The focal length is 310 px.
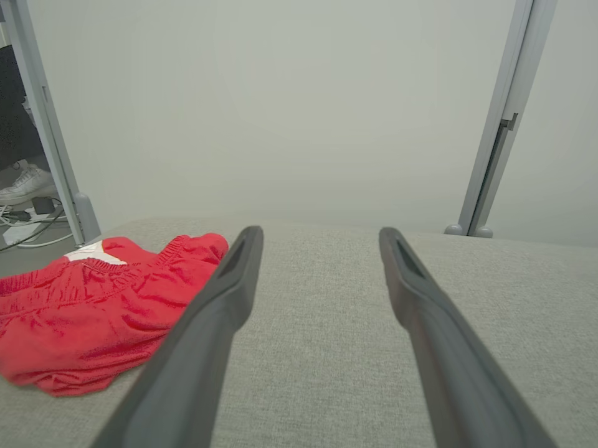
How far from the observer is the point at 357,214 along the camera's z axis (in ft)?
2.387

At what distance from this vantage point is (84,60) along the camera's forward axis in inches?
26.99

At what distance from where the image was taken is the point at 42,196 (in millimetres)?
1321

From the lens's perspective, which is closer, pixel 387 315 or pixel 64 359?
pixel 64 359

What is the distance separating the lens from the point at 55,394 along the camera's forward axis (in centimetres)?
22.3

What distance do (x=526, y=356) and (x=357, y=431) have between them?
15.2 cm

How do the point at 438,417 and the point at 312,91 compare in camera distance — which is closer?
the point at 438,417

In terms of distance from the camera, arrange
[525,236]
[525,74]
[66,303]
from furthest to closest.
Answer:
[525,236] → [525,74] → [66,303]

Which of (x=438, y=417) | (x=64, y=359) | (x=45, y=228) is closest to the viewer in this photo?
(x=438, y=417)

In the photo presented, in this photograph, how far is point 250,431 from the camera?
199mm

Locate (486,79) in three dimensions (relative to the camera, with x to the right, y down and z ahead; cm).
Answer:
(36.2, -28.0, 54.3)

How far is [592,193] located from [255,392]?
794 millimetres

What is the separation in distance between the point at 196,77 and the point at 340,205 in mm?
420

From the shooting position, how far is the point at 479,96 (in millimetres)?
558

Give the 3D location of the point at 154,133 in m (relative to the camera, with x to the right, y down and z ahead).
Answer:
(-0.335, -0.211, 0.736)

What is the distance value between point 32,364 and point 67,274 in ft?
0.277

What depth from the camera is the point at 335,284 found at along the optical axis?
1.039ft

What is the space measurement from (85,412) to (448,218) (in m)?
0.701

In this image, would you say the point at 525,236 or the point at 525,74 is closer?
the point at 525,74

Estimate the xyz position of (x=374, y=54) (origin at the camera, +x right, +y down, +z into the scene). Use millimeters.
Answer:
(145, -328, 566)

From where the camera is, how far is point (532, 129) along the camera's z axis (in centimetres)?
56.5

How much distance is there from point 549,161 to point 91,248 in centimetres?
82.6

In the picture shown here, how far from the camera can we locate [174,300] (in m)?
0.264
